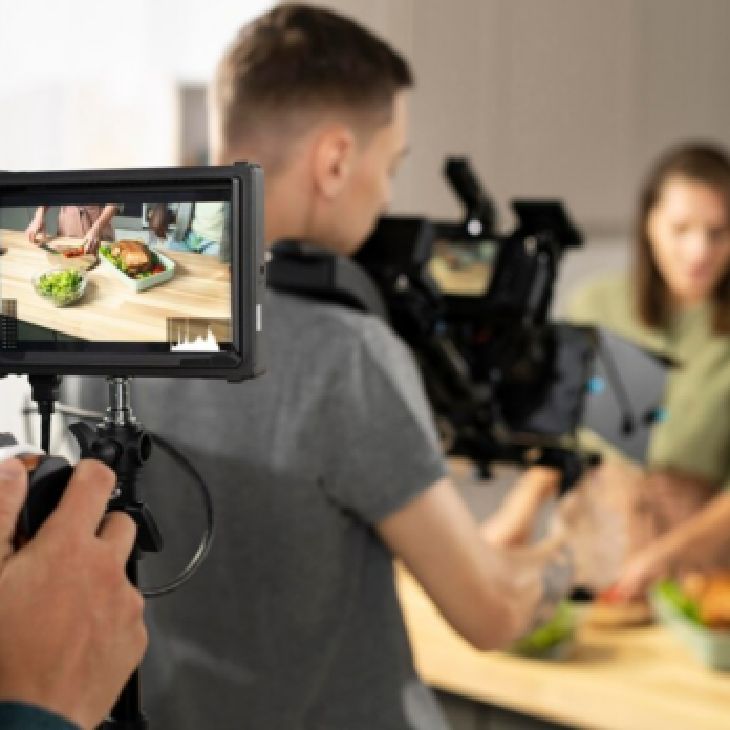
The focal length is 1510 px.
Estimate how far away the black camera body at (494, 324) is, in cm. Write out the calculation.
Endpoints: (387, 216), (644, 461)
Physical size: about 29.5 cm
Apparent size = sqrt((644 - 387)^2 + (461 - 216)^2) = 355 px
Depth = focal length * physical size / apparent size = 1510 * 29.5 / 355 = 125.5 cm
